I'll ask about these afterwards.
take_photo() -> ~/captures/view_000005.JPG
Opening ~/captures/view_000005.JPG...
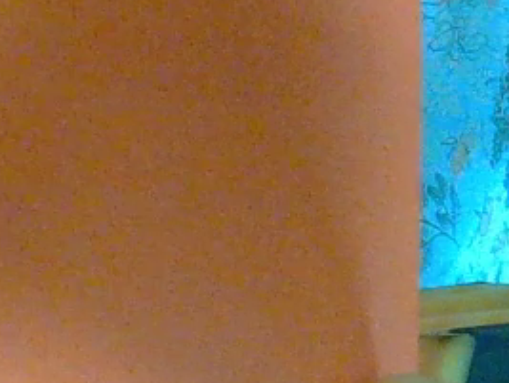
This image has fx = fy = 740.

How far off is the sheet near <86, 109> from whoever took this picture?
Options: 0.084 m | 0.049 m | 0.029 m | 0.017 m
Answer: 0.084 m
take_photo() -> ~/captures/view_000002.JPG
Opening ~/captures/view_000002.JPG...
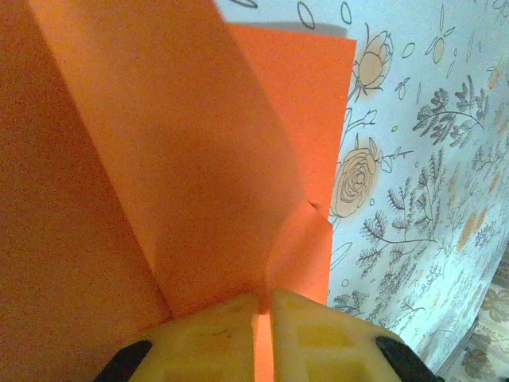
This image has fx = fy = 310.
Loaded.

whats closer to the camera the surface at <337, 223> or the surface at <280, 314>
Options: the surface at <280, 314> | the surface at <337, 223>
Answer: the surface at <280, 314>
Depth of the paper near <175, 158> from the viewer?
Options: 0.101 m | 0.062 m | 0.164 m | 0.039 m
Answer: 0.062 m
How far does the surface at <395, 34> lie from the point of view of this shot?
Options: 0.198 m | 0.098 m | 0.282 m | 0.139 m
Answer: 0.098 m
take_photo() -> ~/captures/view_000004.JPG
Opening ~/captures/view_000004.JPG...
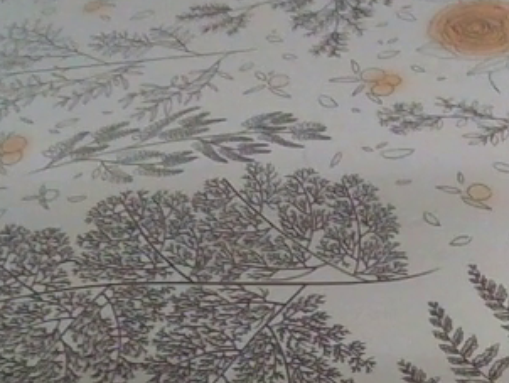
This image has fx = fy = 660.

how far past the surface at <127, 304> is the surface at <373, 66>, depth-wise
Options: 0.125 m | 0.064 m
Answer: 0.064 m
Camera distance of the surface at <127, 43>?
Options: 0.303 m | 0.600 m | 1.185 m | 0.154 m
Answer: 0.303 m
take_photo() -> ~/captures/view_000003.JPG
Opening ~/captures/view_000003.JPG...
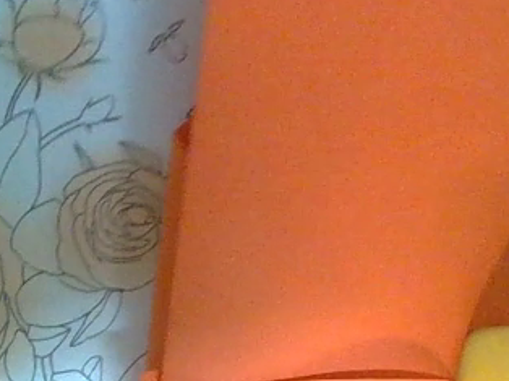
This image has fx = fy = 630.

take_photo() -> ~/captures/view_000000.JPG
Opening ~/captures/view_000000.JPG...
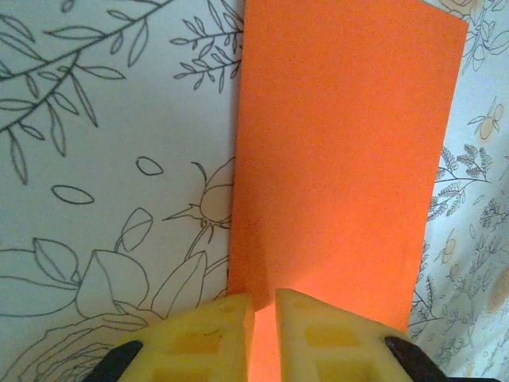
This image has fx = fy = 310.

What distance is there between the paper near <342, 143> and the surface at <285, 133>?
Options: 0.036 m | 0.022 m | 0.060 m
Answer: 0.022 m
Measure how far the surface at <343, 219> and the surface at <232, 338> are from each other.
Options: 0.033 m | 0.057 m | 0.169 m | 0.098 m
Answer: 0.057 m
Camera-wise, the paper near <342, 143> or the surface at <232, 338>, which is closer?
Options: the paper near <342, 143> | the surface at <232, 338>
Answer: the surface at <232, 338>
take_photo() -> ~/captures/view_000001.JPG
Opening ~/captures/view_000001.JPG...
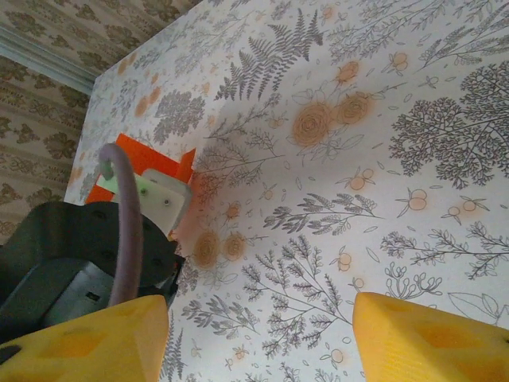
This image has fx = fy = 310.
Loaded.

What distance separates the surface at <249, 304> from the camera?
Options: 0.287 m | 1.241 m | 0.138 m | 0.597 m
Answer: 0.287 m
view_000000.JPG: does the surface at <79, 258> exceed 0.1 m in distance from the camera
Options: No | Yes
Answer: No
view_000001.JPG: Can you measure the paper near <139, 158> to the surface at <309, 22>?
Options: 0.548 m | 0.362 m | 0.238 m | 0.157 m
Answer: 0.238 m
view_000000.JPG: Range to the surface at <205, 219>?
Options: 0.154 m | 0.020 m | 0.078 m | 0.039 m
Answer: 0.078 m
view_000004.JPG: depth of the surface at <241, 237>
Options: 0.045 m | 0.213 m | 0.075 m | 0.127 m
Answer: 0.213 m
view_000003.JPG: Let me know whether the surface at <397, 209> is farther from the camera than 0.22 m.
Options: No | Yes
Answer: No
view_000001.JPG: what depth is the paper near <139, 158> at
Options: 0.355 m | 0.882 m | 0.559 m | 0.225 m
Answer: 0.355 m
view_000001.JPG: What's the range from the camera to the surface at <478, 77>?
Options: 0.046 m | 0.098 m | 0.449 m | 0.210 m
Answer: 0.210 m
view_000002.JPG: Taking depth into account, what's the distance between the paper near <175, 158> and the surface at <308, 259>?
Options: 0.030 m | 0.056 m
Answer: 0.056 m
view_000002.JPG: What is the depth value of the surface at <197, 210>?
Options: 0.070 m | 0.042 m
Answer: 0.070 m
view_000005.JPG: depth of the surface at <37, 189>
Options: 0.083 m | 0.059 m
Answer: 0.083 m
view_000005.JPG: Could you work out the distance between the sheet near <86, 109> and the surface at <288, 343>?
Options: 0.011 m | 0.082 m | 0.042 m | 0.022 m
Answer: 0.042 m
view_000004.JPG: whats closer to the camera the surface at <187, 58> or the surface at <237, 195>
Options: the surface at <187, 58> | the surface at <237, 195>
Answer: the surface at <237, 195>
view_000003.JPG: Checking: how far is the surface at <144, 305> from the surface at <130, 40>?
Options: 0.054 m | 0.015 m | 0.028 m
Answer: 0.054 m
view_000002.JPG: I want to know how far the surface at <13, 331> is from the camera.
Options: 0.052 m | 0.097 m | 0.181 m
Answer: 0.052 m
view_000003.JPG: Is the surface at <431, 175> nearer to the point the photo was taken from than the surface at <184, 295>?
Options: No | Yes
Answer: No
